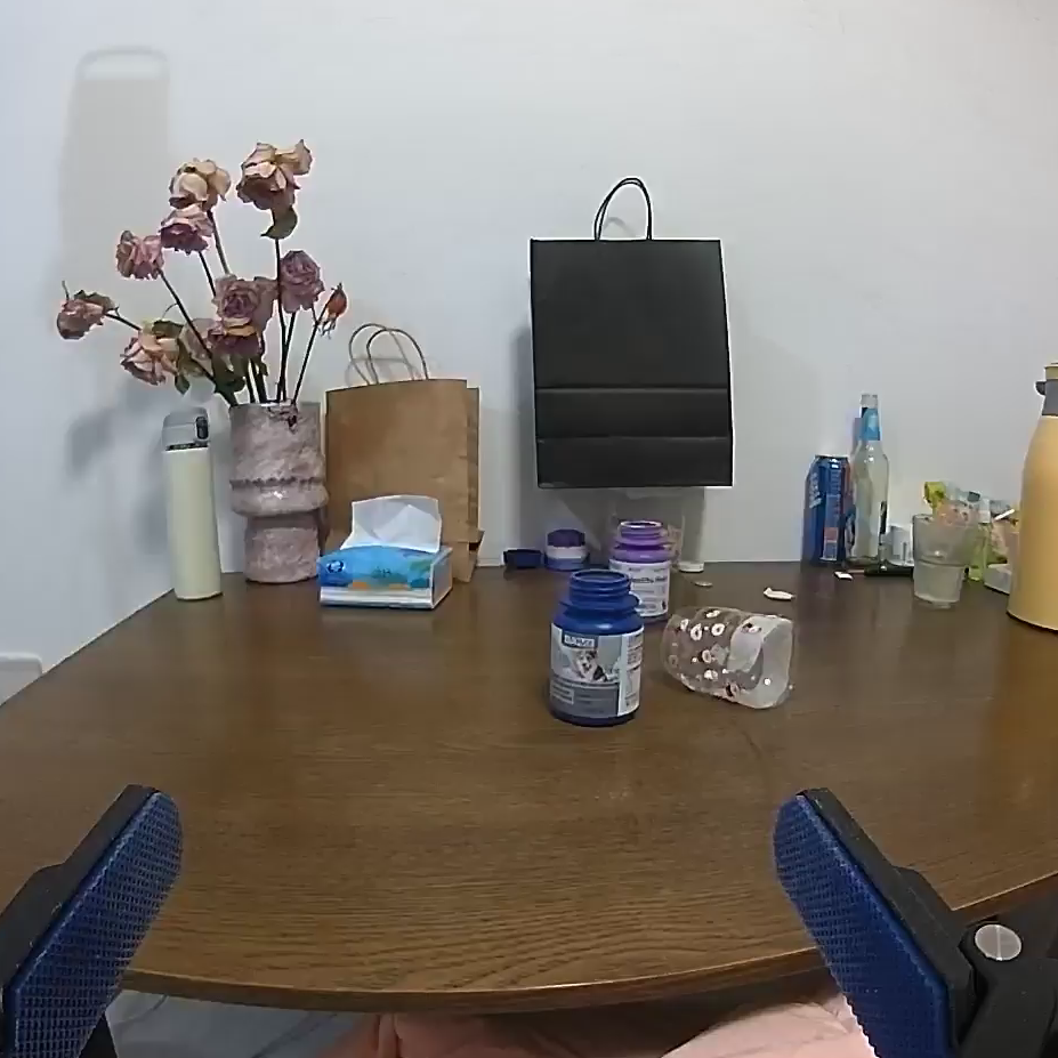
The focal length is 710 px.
**Where in the image can you see the brown wooden table? Answer in JSON.**
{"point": [365, 774]}

**Where in the image do you see a tissue box, and how far from the camera (in cm)? Answer in JSON.**
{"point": [387, 570], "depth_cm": 76}

**Find the depth of the blue bottle located at (595, 665). Use cm. Answer in JSON.**
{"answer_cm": 46}

